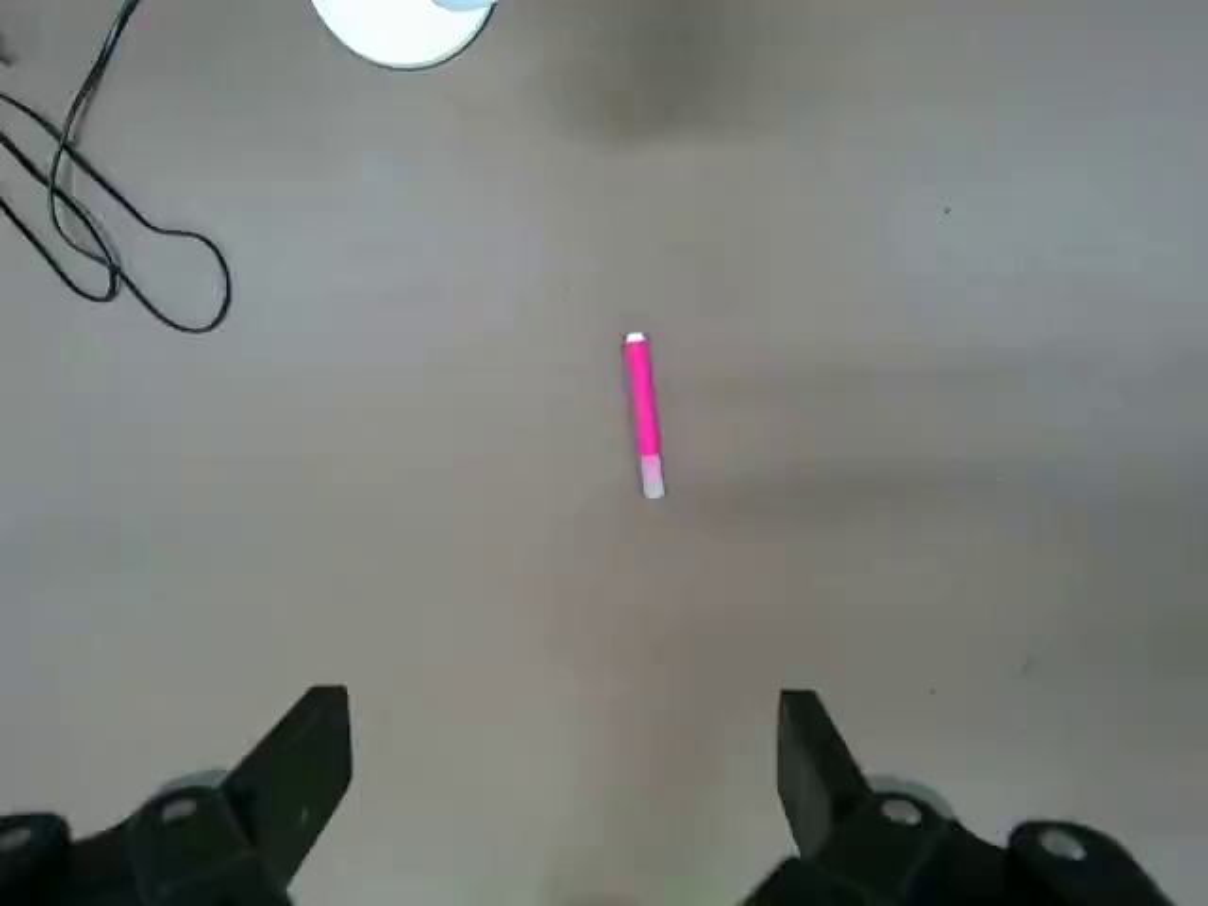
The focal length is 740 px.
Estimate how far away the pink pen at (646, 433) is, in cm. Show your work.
Real span ≈ 13.5 cm
Edge pixels: (635, 332), (654, 499)
Span in the image = √((654 − 635)² + (499 − 332)²) = 168 px
Depth = focal length × real span ÷ span in the image = 740 × 13.5 ÷ 168 = 59.5 cm
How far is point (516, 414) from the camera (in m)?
0.59
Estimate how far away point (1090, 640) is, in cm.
63.6
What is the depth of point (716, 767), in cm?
65.8
